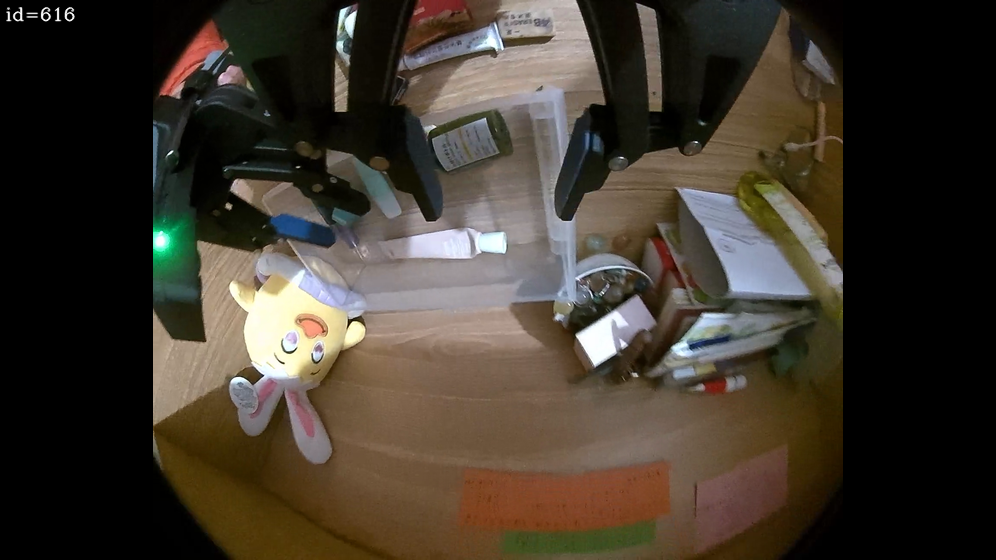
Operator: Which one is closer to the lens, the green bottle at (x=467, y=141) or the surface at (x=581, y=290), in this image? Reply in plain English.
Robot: Between the green bottle at (x=467, y=141) and the surface at (x=581, y=290), the one closer to the camera is the green bottle at (x=467, y=141).
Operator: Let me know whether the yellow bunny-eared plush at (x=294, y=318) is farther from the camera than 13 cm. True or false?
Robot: true
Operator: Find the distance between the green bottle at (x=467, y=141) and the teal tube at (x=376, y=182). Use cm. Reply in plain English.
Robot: The Euclidean distance from the green bottle at (x=467, y=141) to the teal tube at (x=376, y=182) measures 11.2 cm.
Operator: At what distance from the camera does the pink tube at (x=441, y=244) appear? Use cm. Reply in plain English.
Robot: The pink tube at (x=441, y=244) lies at roughly 27.1 cm from the camera.
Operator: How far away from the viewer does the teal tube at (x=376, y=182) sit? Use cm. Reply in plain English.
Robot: Relative to the camera, the teal tube at (x=376, y=182) sits at a depth of 22.1 cm.
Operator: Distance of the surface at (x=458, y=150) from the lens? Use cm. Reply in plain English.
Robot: As far as I can tell, the surface at (x=458, y=150) is 16.5 cm from the camera.
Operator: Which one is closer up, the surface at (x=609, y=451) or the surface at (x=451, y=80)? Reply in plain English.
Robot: In this photo, of the surface at (x=609, y=451) and the surface at (x=451, y=80), the one closer to the camera is the surface at (x=451, y=80).
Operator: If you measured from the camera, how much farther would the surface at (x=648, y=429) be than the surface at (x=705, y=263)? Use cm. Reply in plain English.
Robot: In this image, the surface at (x=648, y=429) is behind the surface at (x=705, y=263) by roughly 4.4 cm.
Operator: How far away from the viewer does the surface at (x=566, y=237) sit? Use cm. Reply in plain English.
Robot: In this image, the depth of the surface at (x=566, y=237) is roughly 17.6 cm.
